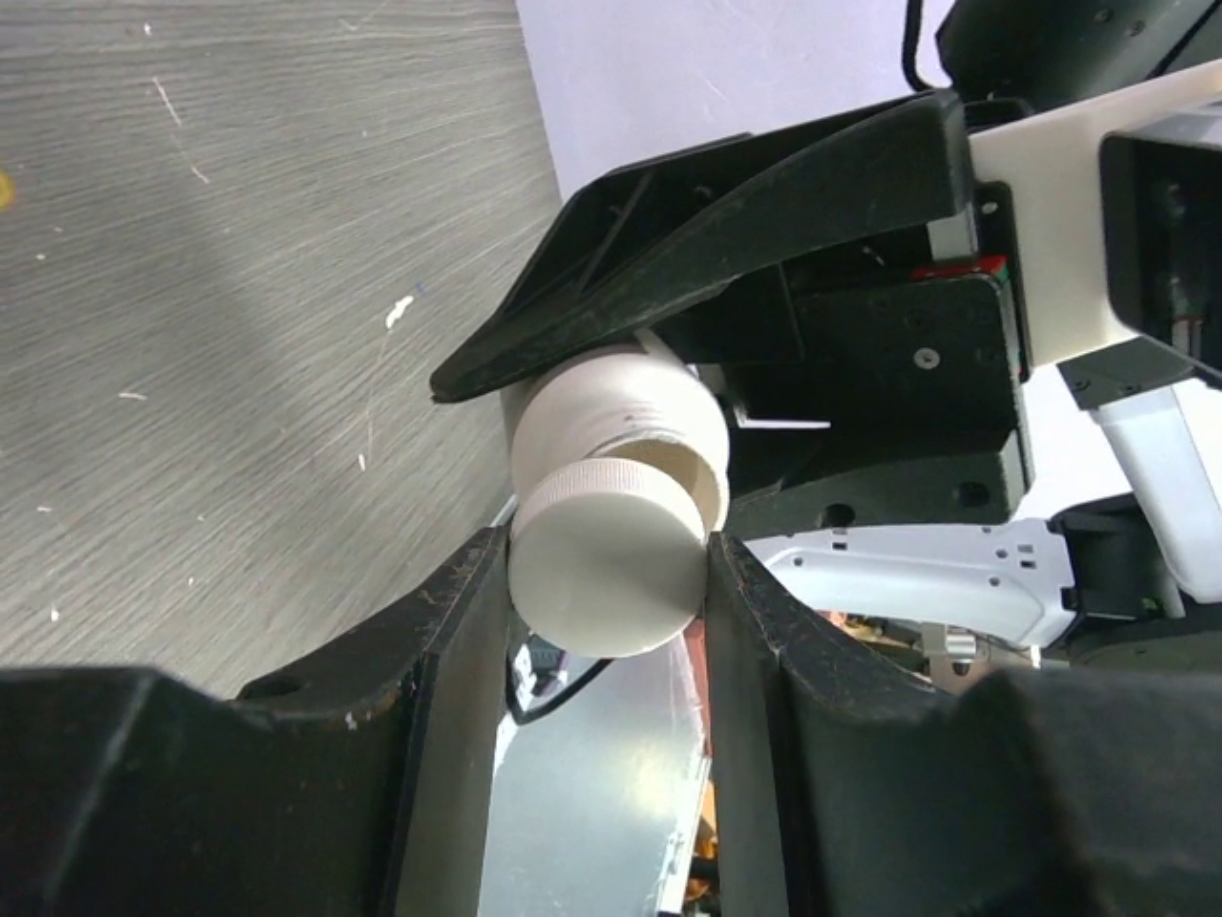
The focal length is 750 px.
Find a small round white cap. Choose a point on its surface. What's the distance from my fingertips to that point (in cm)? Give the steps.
Where the fingertips would meet: at (599, 546), depth ≈ 14.9 cm
Small round white cap: at (608, 562), depth ≈ 13.7 cm
Ahead = object depth - fingertip depth = 13.7 - 14.9 = -1.2 cm
Right of the fingertips ≈ 0.2 cm
Down from the fingertips ≈ 0.2 cm
Total distance = √(ahead² + right² + down²) = √((-1.2)² + 0.2² + 0.2²) = 1.2 cm
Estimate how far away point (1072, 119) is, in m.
0.148
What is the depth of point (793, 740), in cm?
6.6
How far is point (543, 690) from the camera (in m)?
0.536
